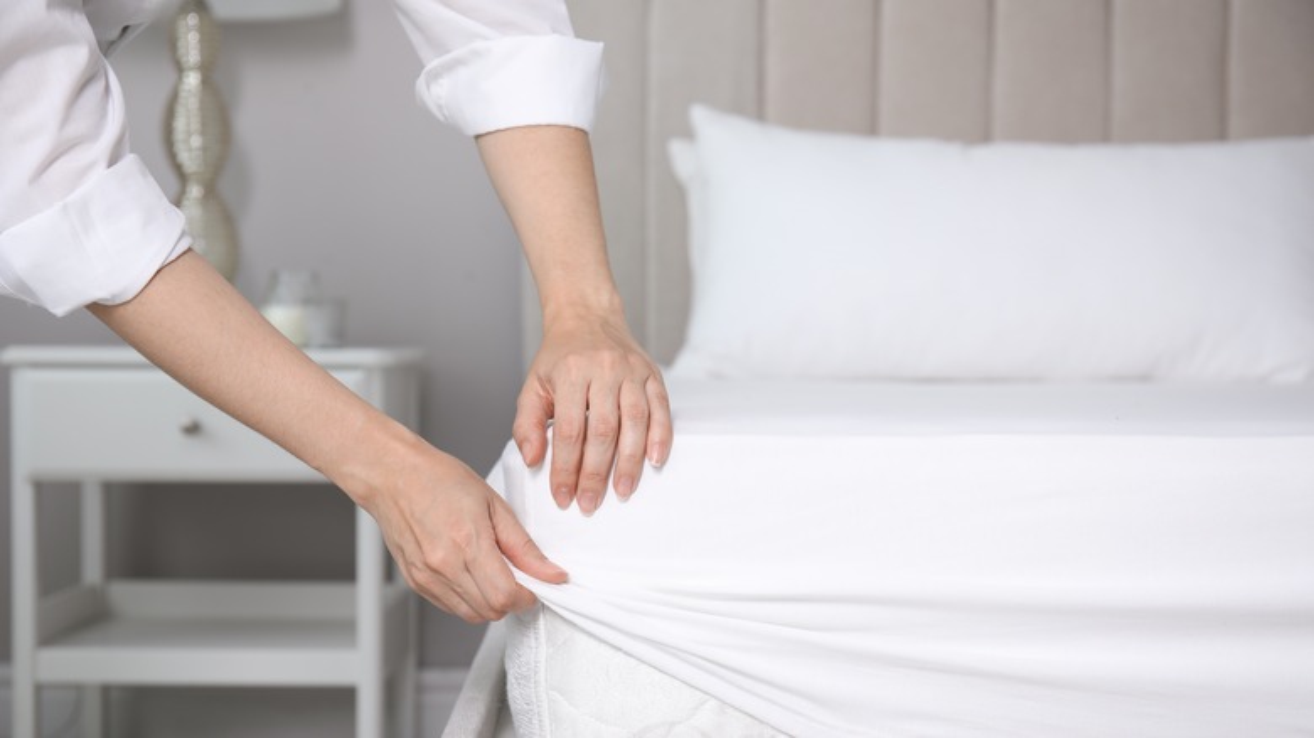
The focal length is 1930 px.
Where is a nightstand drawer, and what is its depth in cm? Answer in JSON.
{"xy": [145, 428], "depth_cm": 212.3}
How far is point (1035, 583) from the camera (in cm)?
121.0
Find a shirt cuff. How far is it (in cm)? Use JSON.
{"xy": [514, 83], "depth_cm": 141.0}
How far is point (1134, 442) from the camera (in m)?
1.224
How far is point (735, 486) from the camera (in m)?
1.228
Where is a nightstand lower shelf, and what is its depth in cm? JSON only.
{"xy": [211, 634], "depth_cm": 228.0}
